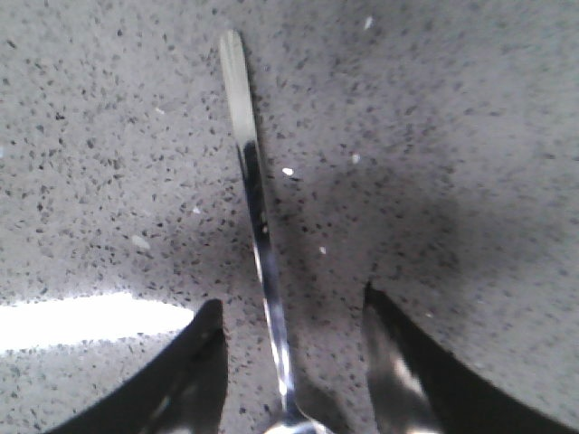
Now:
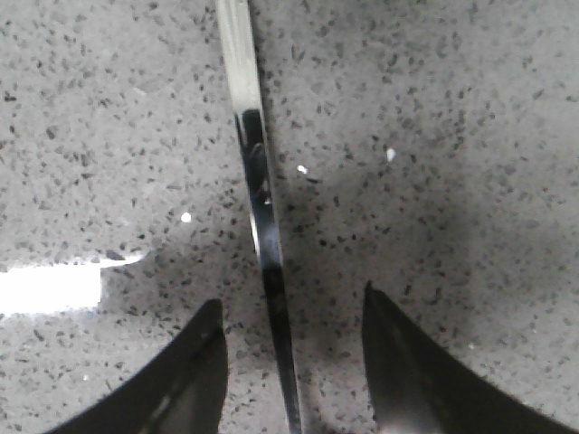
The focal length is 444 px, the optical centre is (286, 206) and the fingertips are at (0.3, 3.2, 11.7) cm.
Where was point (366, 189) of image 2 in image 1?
[338, 186]
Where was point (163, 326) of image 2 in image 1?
[176, 298]
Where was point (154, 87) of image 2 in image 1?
[171, 108]
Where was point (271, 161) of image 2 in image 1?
[262, 164]
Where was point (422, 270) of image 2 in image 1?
[385, 251]
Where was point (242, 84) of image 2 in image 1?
[240, 113]
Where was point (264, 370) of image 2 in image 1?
[259, 336]
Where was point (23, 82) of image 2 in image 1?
[71, 105]
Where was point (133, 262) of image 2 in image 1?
[153, 246]
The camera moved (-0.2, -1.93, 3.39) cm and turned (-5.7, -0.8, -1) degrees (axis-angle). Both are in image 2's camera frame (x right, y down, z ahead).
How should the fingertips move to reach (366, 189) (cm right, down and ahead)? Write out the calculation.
Match in image 1: (338, 186)
Lens distortion: small
Without the rotation = (338, 186) rotated by (5.7, 0.8, 1) degrees = (346, 142)
Shift in y = 142 - 189 = -47 px
Pixels from centre = 142 - 206 = -64 px
Depth = (focal length · move down - pixels from centre · move ahead) / shift = (444 · (-1.93) - (-64) · 3.39) / (-47) = (-856.92 - (-216.96)) / (-47) = -639.96 / (-47) = 13.6 cm
Right of the camera = (x - centre x) · depth / focal length = (366 - 286) · 13.6 / 444 = 2.5 cm
Down from the camera = (y - centre y) · depth / focal length = (189 - 206) · 13.6 / 444 = -0.5 cm
Offset = (right, down, depth) - fingertips = (2.5, -0.5, 13.6) - (0.3, 3.2, 11.7) = (2.2, -3.7, 1.9) cm
If I closed now, would that point be between the fingertips? no
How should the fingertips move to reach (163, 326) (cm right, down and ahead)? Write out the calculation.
Match in image 1: (176, 298)
Lens distortion: small
Without the rotation = (176, 298) rotated by (5.7, 0.8, 1) degrees = (183, 251)
Shift in y = 251 - 326 = -75 px
Pixels from centre = 251 - 206 = 45 px
Depth = (focal length · move down - pixels from centre · move ahead) / shift = (444 · (-1.93) - 45 · 3.39) / (-75) = (-856.92 - 152.55) / (-75) = -1009.47 / (-75) = 13.5 cm
Right of the camera = (x - centre x) · depth / focal length = (163 - 286) · 13.5 / 444 = -3.7 cm
Down from the camera = (y - centre y) · depth / focal length = (326 - 206) · 13.5 / 444 = 3.6 cm
Offset = (right, down, depth) - fingertips = (-3.7, 3.6, 13.5) - (0.3, 3.2, 11.7) = (-4.0, 0.4, 1.8) cm
If I closed now, would that point be between the fingertips? no
